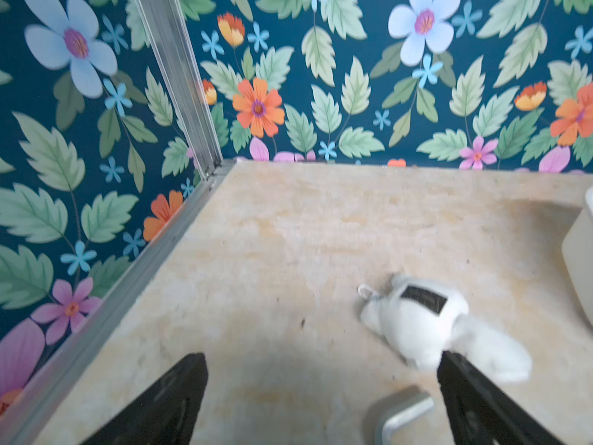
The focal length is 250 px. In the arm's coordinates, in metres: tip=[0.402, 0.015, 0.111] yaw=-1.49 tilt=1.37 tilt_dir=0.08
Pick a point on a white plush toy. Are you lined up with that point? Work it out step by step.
White plush toy: at (424, 322)
Spot straight below the gripper: (330, 444)
Offset right in the image: about 0.068 m
Offset up in the image: about 0.054 m
Image right, in the arm's axes = (cos(yaw), sin(yaw)) = (cos(-1.49), sin(-1.49)) = (0.081, -0.997)
Image up, in the arm's axes = (-sin(yaw), cos(yaw)) = (0.997, 0.081)
Move = offset right * image right + offset up * image up = 0.068 * (0.081, -0.997) + 0.054 * (0.997, 0.081) = (0.059, -0.063) m
New position = tip + move = (0.402, 0.015) + (0.059, -0.063) = (0.461, -0.048) m
Distance to move = sqrt(0.059^2 + (-0.063)^2) = 0.086 m
Lined up (within 0.02 m)? 0.086 >= 0.02, so no
